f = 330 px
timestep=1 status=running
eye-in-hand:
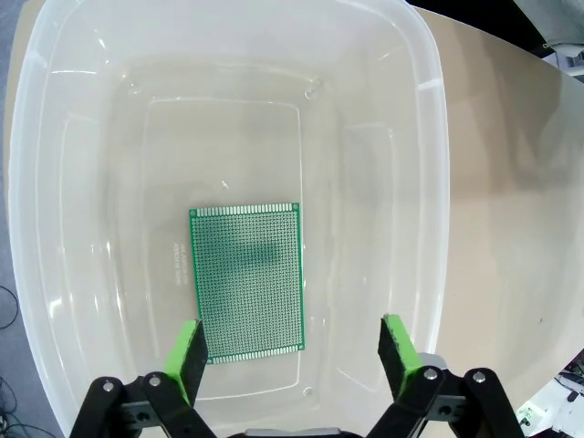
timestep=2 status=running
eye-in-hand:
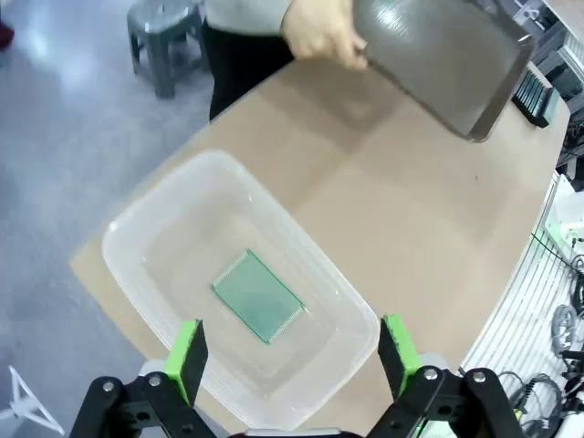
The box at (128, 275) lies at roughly 38.6 cm from the camera.
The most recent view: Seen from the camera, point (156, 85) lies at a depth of 135.4 cm.
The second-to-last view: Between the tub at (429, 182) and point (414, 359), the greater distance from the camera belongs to the tub at (429, 182).
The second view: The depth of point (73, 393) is 107.7 cm.
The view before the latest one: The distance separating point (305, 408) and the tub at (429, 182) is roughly 22.3 cm.
